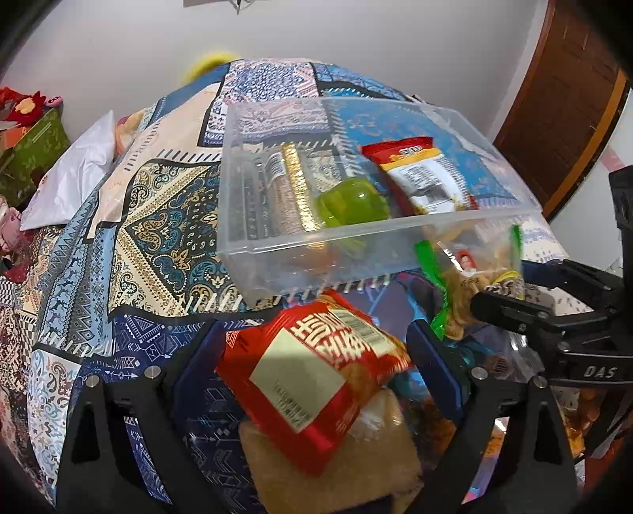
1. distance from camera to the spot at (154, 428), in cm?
The camera is 4.0 centimeters from the spot at (154, 428).
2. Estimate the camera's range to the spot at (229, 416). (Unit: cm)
About 11.2 centimeters.
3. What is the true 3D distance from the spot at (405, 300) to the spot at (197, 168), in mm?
Around 247 millimeters, point to point.
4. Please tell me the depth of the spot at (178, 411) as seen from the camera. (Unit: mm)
The spot at (178, 411) sits about 54 millimeters away.
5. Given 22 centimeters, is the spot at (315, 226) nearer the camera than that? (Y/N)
Y.
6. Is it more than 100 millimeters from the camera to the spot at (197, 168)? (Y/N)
Y.
